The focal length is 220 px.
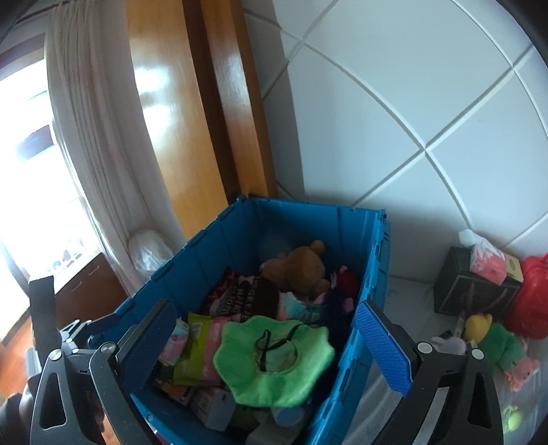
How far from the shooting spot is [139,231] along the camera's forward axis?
103.2cm

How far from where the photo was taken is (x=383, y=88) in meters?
0.411

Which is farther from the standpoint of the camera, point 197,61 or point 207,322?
point 197,61

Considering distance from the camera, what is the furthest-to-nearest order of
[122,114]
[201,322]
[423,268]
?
1. [122,114]
2. [423,268]
3. [201,322]

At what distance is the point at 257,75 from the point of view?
1.719 ft

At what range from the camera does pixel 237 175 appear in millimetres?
622

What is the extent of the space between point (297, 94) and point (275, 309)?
1.815 feet

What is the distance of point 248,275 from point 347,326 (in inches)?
13.75

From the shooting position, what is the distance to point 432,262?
559 millimetres

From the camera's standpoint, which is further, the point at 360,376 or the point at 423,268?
the point at 423,268

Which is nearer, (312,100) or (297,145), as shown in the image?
(312,100)

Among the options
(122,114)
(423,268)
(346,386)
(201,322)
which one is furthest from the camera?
(122,114)

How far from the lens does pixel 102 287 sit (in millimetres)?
967

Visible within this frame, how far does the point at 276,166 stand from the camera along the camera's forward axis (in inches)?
26.42

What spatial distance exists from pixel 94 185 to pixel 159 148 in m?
0.386

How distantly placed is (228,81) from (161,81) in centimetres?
22.1

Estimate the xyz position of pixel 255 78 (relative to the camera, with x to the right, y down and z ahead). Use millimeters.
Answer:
(-45, -377, 473)

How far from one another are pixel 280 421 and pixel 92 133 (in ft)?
3.855

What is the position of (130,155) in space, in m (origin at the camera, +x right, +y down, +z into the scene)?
(-0.744, -0.366, 0.922)

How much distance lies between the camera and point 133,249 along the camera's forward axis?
92.1 cm

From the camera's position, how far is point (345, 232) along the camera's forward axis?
1.767ft

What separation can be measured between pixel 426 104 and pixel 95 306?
5.667 ft

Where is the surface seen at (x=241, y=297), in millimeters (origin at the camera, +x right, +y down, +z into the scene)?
(-77, 181, 500)
